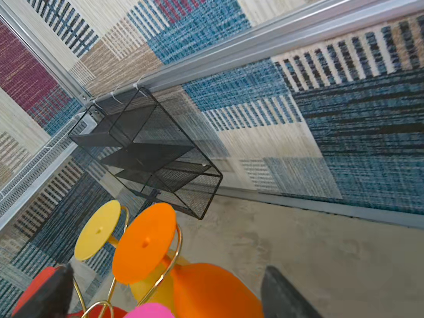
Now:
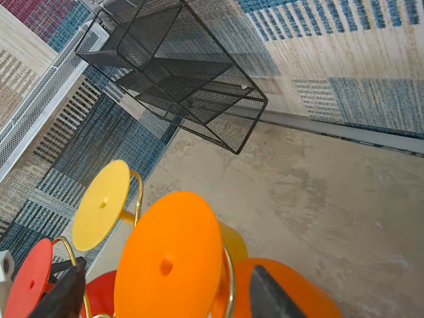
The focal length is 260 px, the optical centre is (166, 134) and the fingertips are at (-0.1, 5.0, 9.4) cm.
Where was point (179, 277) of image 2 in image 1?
[152, 248]
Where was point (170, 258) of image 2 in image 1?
[147, 239]
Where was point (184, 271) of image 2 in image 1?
[156, 246]
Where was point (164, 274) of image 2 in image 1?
[143, 247]
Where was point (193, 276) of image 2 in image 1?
[162, 248]
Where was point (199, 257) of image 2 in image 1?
[166, 237]
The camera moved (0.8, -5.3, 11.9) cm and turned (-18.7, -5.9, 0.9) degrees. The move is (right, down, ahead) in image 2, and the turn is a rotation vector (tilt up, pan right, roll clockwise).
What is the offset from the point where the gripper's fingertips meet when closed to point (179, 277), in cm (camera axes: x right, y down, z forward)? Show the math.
In image 1: (152, 248)
Lens distortion: small
Corrected for the turn = (152, 248) rotated by (18.7, 5.9, -0.9) degrees = (180, 157)
Disparity in y = 157 - 277 = -120 px
Pixels from centre = 157 - 134 = 23 px
Depth = (focal length · move down - pixels from centre · move ahead) / disparity = (260 · (-5.3) - 23 · 11.9) / (-120) = (-1378 - 273.7) / (-120) = -1651.7 / (-120) = 13.8 cm
Right of the camera ≈ 0.7 cm
Down from the camera ≈ 7.1 cm
Offset = (right, down, depth) - fingertips = (0.7, 7.1, 13.8) - (-0.1, 5.0, 9.4) = (0.8, 2.1, 4.4) cm
Between the fingers? no
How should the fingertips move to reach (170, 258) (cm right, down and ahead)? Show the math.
In image 1: (147, 239)
Lens distortion: small
Corrected for the turn = (147, 239) rotated by (18.7, 5.9, -0.9) degrees = (175, 149)
Disparity in y = 149 - 258 = -109 px
Pixels from centre = 149 - 134 = 15 px
Depth = (focal length · move down - pixels from centre · move ahead) / disparity = (260 · (-5.3) - 15 · 11.9) / (-109) = (-1378 - 178.5) / (-109) = -1556.5 / (-109) = 14.3 cm
Right of the camera ≈ 0.2 cm
Down from the camera ≈ 6.4 cm
Offset = (right, down, depth) - fingertips = (0.2, 6.4, 14.3) - (-0.1, 5.0, 9.4) = (0.3, 1.4, 4.9) cm
Between the fingers? no
